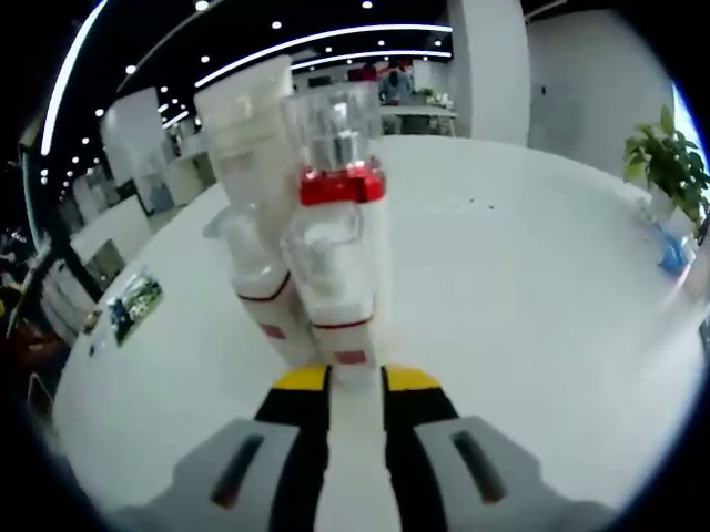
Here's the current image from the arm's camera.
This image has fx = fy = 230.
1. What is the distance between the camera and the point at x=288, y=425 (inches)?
2.3 in
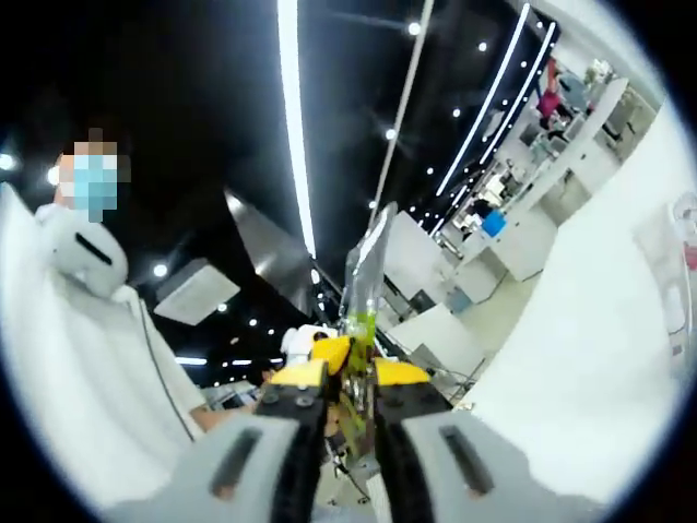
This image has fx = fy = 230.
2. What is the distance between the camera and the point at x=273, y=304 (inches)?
171.5 in
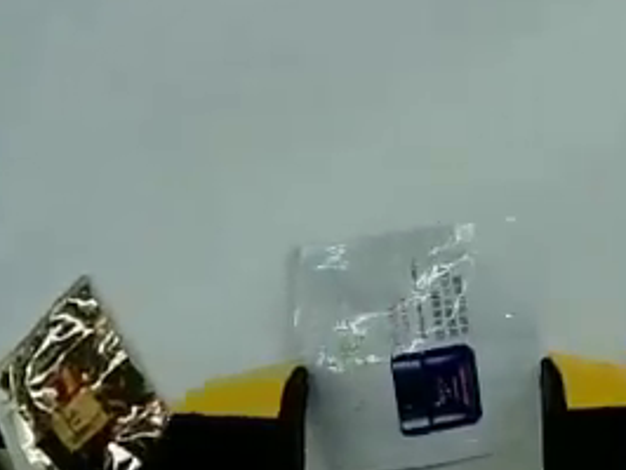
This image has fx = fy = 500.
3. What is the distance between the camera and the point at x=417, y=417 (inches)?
4.9 in
